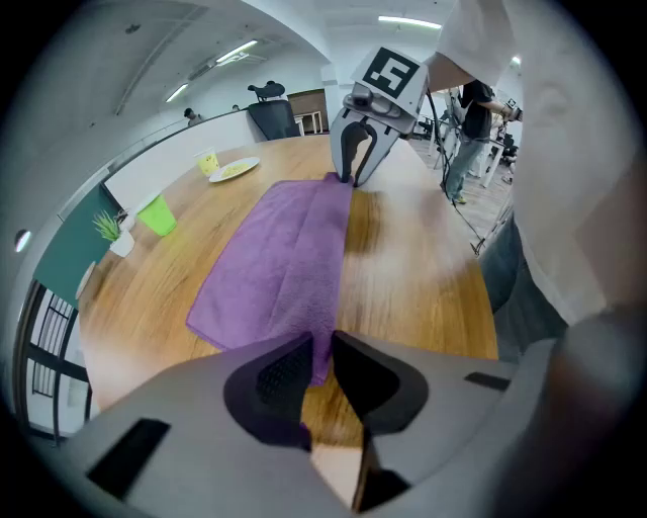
Prompt: Check whether the distance from the camera to the surface at (x=272, y=120) is below 80 inches. Return a boolean.
Response: true

Prompt: Let me know the depth of the surface at (x=266, y=301). In inches, please. Roughly is fine.
Response: 5 inches

Prompt: Does the camera see the surface at (x=273, y=280) from a shorter distance than the surface at (x=385, y=160)? Return a boolean.
Response: true

Prompt: depth of the surface at (x=242, y=254)
In inches, please. Roughly is fine.
Response: 7 inches

Prompt: distance camera the surface at (x=291, y=391)
In inches, please. Roughly is fine.
Response: 3 inches

